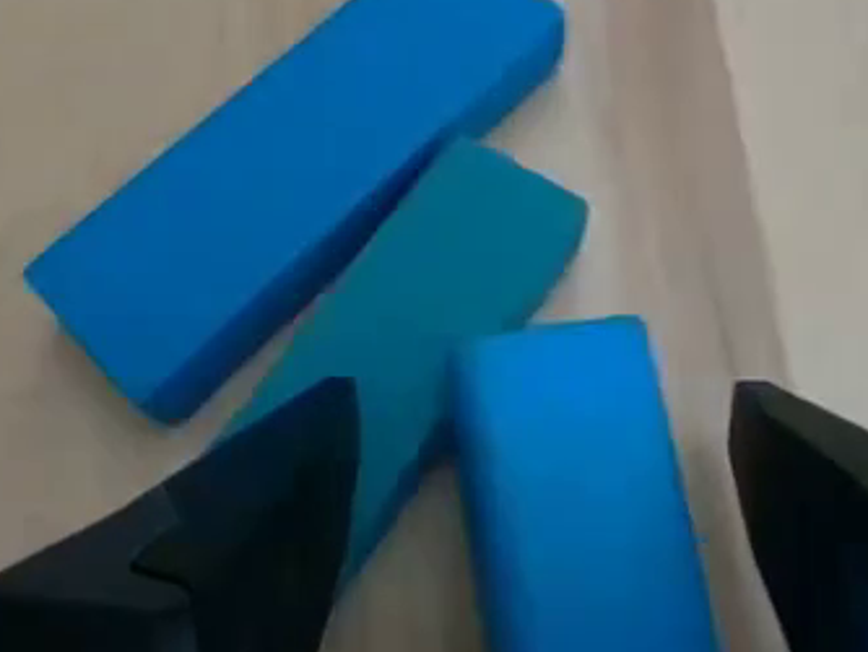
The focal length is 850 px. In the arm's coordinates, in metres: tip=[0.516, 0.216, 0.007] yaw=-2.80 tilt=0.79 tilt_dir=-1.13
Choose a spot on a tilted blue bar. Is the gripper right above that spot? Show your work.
Tilted blue bar: pixel (565, 419)
Spot straight below the gripper: (551, 410)
Offset right in the picture ≈ 0.001 m
Offset up in the picture ≈ -0.006 m
Picture right, in the arm's axes = (cos(yaw), sin(yaw)) = (cos(-2.80), sin(-2.80)) = (-0.942, -0.335)
Picture up, in the arm's axes = (-sin(yaw), cos(yaw)) = (0.335, -0.942)
Move = offset right × picture right + offset up × picture up = 0.001 × (-0.942, -0.335) + (-0.006) × (0.335, -0.942) = (-0.003, 0.005) m
Target = tip + move = (0.516, 0.216) + (-0.003, 0.005) = (0.513, 0.221) m
Distance to move = √((-0.003)² + 0.005²) = 0.006 m
Lined up (within 0.02 m)? 0.006 < 0.02, so yes
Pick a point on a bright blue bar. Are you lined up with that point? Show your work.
Bright blue bar: pixel (292, 172)
Spot straight below the gripper: (551, 410)
Offset right in the picture ≈ -0.034 m
Offset up in the picture ≈ 0.030 m
Picture right, in the arm's axes = (cos(yaw), sin(yaw)) = (cos(-2.80), sin(-2.80)) = (-0.942, -0.335)
Picture up, in the arm's axes = (-sin(yaw), cos(yaw)) = (0.335, -0.942)
Move = offset right × picture right + offset up × picture up = -0.034 × (-0.942, -0.335) + 0.030 × (0.335, -0.942) = (0.042, -0.017) m
Target = tip + move = (0.516, 0.216) + (0.042, -0.017) = (0.558, 0.199) m
Distance to move = √(0.042² + (-0.017)²) = 0.045 m
Lined up (within 0.02 m)? 0.045 ≥ 0.02, so no
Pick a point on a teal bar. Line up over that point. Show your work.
Teal bar: pixel (411, 326)
Spot straight below the gripper: (551, 410)
Offset right in the picture ≈ -0.017 m
Offset up in the picture ≈ 0.008 m
Picture right, in the arm's axes = (cos(yaw), sin(yaw)) = (cos(-2.80), sin(-2.80)) = (-0.942, -0.335)
Picture up, in the arm's axes = (-sin(yaw), cos(yaw)) = (0.335, -0.942)
Move = offset right × picture right + offset up × picture up = -0.017 × (-0.942, -0.335) + 0.008 × (0.335, -0.942) = (0.019, -0.002) m
Target = tip + move = (0.516, 0.216) + (0.019, -0.002) = (0.535, 0.214) m
Distance to move = √(0.019² + (-0.002)²) = 0.019 m
Already lined up (within 0.02 m)? 0.019 < 0.02, so yes
